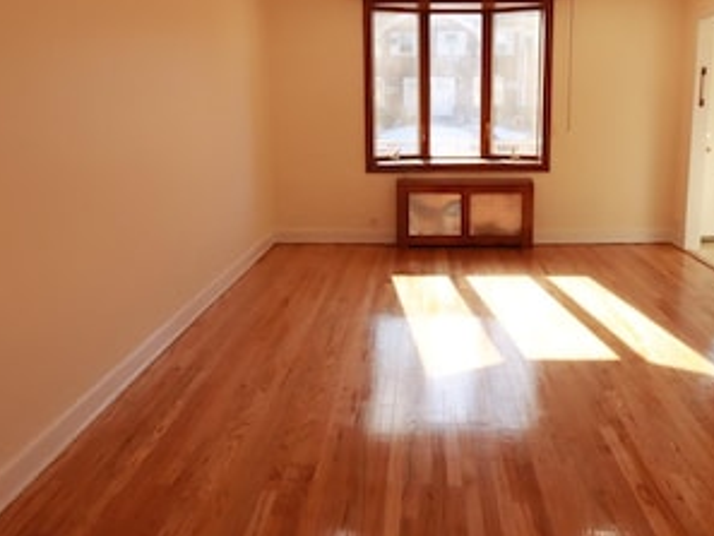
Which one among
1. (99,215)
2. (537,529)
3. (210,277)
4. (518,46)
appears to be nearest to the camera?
(537,529)

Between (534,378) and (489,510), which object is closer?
(489,510)

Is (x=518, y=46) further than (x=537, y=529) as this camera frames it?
Yes

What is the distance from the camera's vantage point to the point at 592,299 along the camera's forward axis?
460cm

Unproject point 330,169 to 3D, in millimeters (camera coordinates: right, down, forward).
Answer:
(-223, -959, 6414)

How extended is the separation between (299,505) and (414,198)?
13.6 feet

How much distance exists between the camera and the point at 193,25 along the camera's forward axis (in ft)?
13.8

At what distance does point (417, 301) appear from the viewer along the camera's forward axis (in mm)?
4677

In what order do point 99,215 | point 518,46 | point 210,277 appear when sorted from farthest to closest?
1. point 518,46
2. point 210,277
3. point 99,215

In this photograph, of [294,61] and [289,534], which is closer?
[289,534]

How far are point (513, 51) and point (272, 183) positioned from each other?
2596 millimetres

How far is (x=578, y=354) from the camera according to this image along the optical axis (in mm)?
3623

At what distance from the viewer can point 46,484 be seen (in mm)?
2626

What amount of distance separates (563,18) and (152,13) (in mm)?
3810

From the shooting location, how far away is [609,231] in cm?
627

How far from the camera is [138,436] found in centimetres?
295

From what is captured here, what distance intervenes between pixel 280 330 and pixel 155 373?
2.72ft

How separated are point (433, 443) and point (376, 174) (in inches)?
156

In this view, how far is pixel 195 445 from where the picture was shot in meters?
2.85

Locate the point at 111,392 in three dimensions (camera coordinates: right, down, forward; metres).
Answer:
(-1.12, 0.57, 3.30)

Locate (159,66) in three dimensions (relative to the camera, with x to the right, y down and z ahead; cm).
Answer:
(-106, -111, 372)

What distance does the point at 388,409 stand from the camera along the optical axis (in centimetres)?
307

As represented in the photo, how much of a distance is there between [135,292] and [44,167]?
3.33ft
